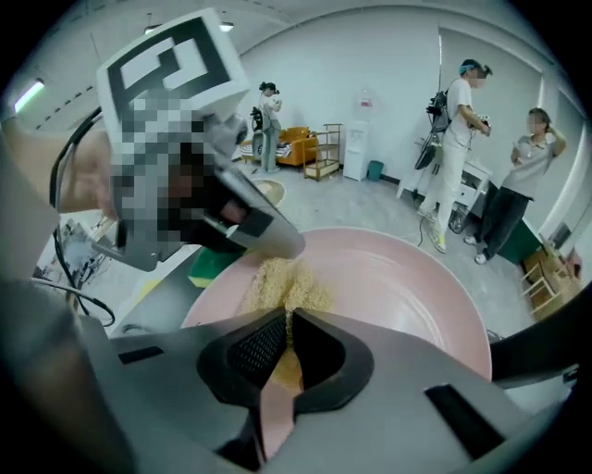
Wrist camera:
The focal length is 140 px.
- Please identify which of pixel <299, 155> and pixel <294, 206> is nearest the camera. Use a full sentence.
- Out of pixel <299, 155> and pixel <294, 206>, closest to the camera is pixel <294, 206>.
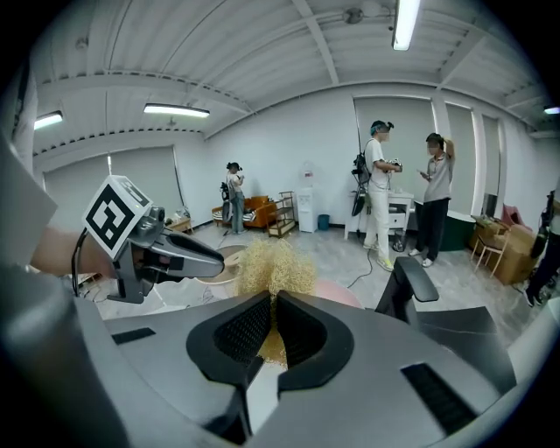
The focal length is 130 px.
- Please identify which of pixel <346, 173> and pixel <262, 171> is nearest the camera. Use a full sentence.
- Out of pixel <346, 173> and pixel <262, 171>, closest to the camera is pixel <346, 173>.
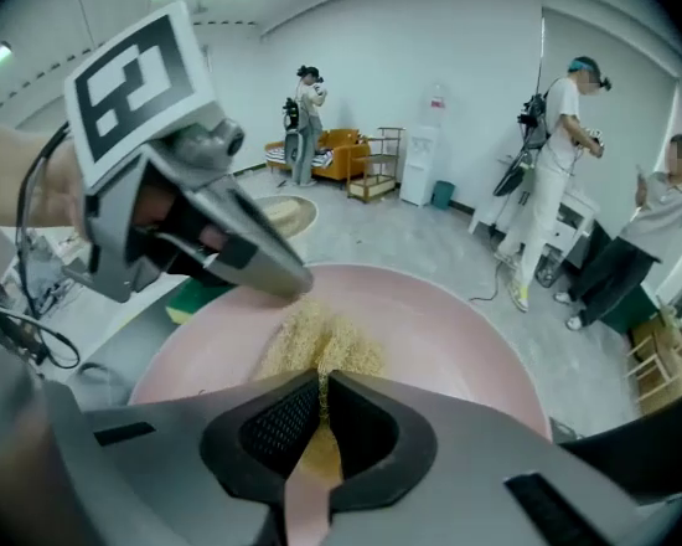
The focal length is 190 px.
- Please identify which of pixel <485, 253> and pixel <256, 284> is nearest the camera. Use a full sentence.
- Out of pixel <485, 253> and pixel <256, 284>, closest to the camera is pixel <256, 284>.
